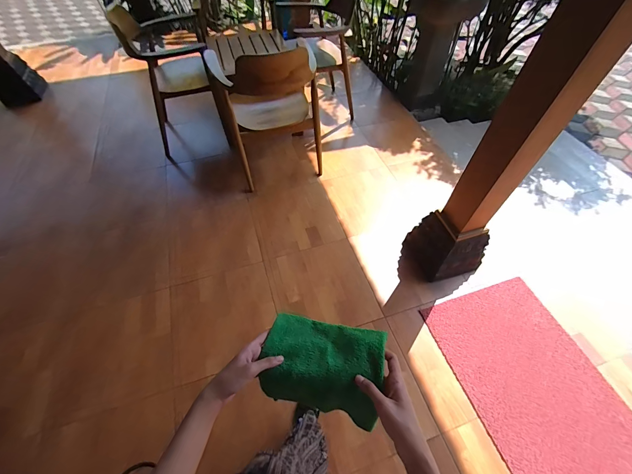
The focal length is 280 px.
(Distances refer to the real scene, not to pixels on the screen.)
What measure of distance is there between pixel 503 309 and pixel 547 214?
920mm

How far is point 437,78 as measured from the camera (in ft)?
7.23

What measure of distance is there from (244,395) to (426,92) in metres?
2.41

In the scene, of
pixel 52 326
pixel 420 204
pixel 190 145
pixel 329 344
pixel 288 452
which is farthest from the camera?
pixel 190 145

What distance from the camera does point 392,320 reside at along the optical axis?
1358 millimetres

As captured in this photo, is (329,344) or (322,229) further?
(322,229)

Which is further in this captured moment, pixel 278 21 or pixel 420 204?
pixel 278 21

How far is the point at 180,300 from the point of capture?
4.573ft

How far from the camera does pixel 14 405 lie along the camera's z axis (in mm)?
1044

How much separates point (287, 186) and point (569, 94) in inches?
56.12

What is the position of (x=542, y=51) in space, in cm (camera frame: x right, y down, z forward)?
(59.9, -48.9, 75.2)

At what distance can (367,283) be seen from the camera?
4.720ft

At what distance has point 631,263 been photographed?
5.280ft

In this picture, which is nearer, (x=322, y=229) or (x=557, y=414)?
(x=557, y=414)

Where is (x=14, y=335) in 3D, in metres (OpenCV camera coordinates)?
(-1.243, 0.406, 1.176)

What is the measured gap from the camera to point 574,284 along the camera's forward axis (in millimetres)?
1658

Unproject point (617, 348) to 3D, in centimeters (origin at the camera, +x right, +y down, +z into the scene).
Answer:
(149.2, 55.1, 141.0)

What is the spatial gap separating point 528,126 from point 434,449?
46.73 inches

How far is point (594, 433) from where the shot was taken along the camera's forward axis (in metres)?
1.10

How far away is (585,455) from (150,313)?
1862 millimetres

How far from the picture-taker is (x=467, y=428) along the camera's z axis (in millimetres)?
1110

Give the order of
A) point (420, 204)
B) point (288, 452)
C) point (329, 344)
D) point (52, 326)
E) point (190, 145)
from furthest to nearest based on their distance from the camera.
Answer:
point (190, 145), point (420, 204), point (52, 326), point (288, 452), point (329, 344)

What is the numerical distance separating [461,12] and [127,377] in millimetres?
2677
